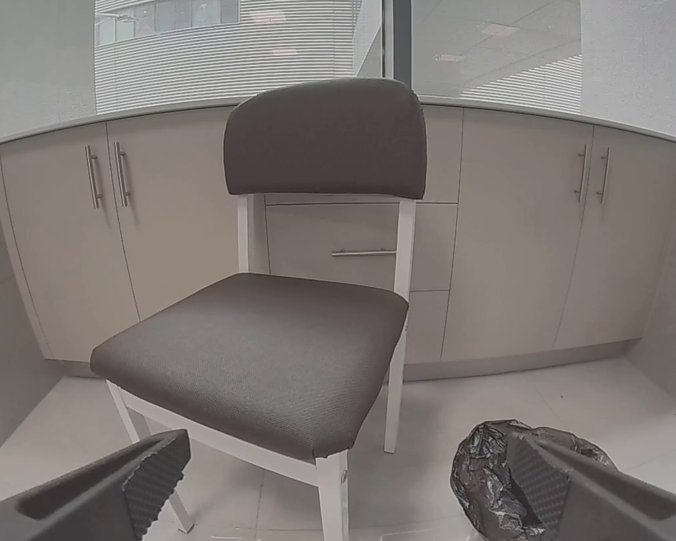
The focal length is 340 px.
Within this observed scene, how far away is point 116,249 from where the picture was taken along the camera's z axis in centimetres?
76.6

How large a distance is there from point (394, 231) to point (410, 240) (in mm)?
204

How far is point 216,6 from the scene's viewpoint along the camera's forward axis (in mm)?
970

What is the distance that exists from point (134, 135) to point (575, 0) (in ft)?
5.572

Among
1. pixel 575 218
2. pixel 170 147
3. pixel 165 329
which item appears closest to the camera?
pixel 165 329

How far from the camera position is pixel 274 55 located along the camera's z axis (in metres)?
1.051

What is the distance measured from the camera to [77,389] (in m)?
0.911

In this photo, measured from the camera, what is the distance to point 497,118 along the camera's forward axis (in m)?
0.699

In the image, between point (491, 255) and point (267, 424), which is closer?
point (267, 424)

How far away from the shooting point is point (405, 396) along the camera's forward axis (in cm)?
95.9

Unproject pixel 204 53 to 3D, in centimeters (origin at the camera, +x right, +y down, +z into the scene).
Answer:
(-46.7, -75.5, 103.0)

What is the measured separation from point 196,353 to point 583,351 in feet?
3.952

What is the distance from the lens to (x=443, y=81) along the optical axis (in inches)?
43.97

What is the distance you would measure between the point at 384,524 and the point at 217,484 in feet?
1.230

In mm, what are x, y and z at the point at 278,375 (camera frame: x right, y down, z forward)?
(-66, 115, 366)

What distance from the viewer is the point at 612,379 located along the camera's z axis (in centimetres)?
93.9

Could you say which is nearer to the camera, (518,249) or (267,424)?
(267,424)

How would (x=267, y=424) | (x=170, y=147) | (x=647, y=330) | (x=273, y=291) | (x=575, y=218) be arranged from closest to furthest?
(x=267, y=424) → (x=273, y=291) → (x=170, y=147) → (x=575, y=218) → (x=647, y=330)

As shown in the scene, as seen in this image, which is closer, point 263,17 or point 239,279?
point 239,279

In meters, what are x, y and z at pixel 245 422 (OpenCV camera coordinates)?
(-0.089, 0.146, 0.308)

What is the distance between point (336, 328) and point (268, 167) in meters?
0.333

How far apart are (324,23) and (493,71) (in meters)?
0.645

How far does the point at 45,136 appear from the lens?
2.114ft
